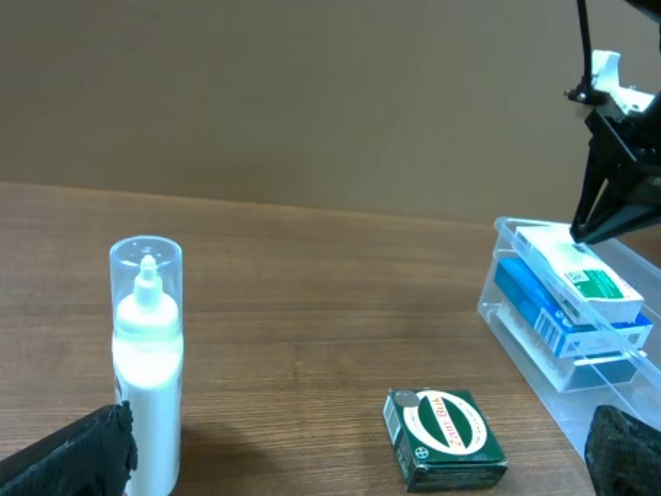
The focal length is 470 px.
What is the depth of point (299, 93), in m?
0.551
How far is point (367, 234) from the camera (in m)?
0.595
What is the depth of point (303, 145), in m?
0.585
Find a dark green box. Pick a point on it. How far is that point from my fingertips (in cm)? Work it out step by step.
Where the fingertips would meet: pixel (359, 428), depth ~ 9.5 cm
Dark green box: pixel (451, 457), depth ~ 28.3 cm
Forward = object depth - fingertip depth = 28.3 - 9.5 = 18.8 cm
Right of the fingertips ~ 5.4 cm
Down from the fingertips ~ 8.4 cm
Straight-line distance = sqrt(forward**2 + right**2 + down**2) = sqrt(18.8**2 + 5.4**2 + 8.4**2) = 21.3 cm
